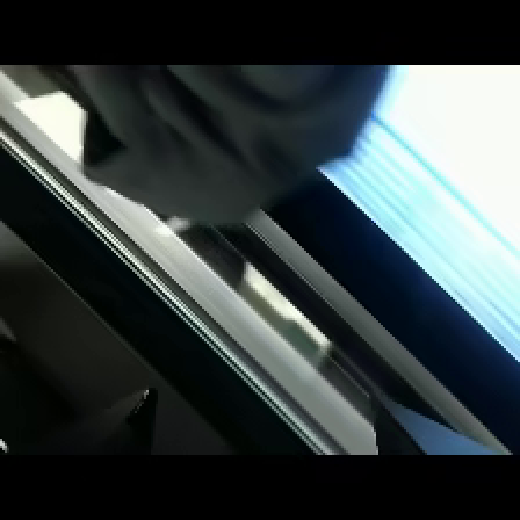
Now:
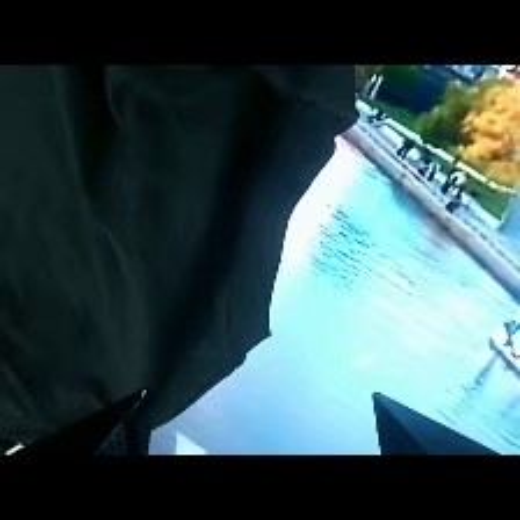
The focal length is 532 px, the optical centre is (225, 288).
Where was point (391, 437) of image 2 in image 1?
on the gripper
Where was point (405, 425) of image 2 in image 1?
on the gripper
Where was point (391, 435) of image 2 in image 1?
on the gripper
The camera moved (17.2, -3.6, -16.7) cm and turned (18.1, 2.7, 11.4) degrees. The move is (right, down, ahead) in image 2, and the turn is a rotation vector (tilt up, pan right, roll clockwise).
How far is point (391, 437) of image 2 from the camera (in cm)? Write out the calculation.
Same point in image 1: it moves with the camera, so can't triangulate
Depth by eye: about 17.2 cm
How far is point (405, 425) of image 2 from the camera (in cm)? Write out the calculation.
Same point in image 1: it moves with the camera, so can't triangulate
Depth by eye: about 16.0 cm
